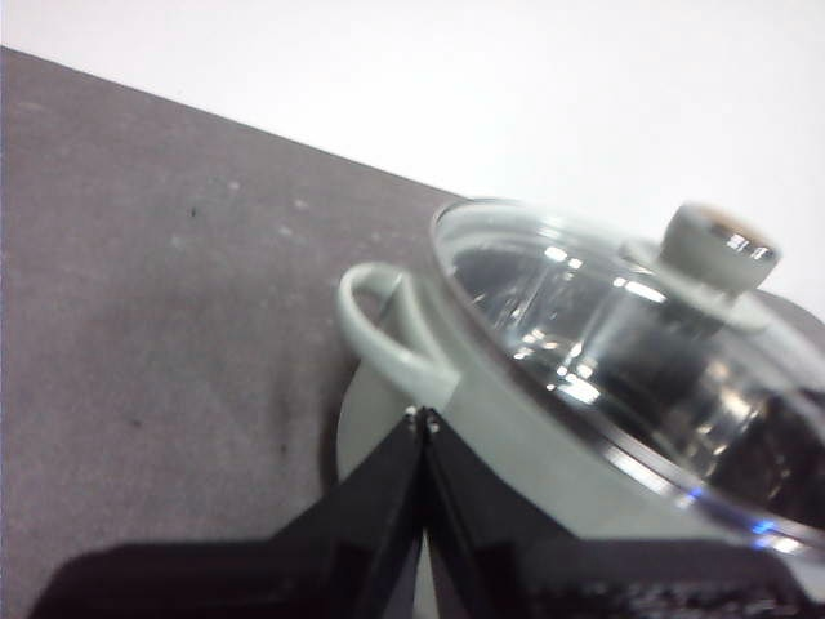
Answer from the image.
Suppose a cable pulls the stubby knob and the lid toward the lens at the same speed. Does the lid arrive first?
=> no
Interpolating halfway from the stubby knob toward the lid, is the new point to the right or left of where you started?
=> left
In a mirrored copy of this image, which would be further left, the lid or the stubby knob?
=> the stubby knob
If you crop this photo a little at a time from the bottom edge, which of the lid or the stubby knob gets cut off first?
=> the lid
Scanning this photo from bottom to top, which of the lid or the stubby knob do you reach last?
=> the stubby knob
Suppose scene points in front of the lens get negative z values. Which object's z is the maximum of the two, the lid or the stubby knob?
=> the stubby knob
